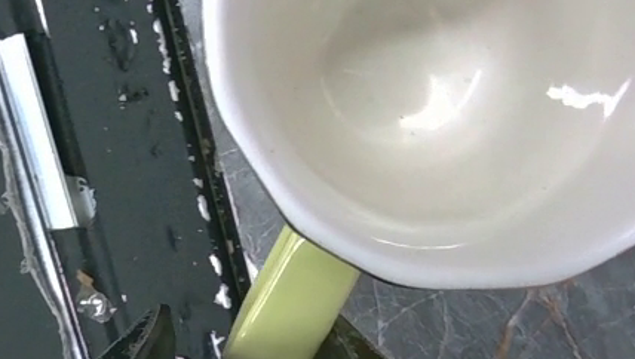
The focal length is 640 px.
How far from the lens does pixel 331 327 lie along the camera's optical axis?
12.3 cm

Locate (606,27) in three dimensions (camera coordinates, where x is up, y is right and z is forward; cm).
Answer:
(2.5, 4.8, 11.6)

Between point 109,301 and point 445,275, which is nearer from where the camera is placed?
point 445,275

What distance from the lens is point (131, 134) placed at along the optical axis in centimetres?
22.2

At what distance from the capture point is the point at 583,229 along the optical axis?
10.1cm

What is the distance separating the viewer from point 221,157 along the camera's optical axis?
22.3 cm

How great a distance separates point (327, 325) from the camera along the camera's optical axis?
0.400 feet

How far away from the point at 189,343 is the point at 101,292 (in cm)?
3.7

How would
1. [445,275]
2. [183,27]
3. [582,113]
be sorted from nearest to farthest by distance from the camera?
[445,275] < [582,113] < [183,27]

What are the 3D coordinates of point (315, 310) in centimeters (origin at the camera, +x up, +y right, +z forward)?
(-2.5, -0.1, 12.1)

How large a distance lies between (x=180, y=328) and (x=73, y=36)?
0.360 ft

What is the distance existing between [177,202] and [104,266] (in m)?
0.037

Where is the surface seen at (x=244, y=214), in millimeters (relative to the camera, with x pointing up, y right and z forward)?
(-13, -26, 225)

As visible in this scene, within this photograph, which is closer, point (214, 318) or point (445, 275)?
point (445, 275)

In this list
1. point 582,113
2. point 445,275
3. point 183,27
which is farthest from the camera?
point 183,27

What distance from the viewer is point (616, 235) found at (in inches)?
3.83

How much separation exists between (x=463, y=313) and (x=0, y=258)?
6.64 inches

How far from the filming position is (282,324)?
0.121m

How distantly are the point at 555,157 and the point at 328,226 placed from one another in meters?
0.045

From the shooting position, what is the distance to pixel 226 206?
22.5cm

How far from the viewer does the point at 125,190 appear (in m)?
0.224

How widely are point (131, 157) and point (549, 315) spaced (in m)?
0.155

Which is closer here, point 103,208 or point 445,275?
point 445,275
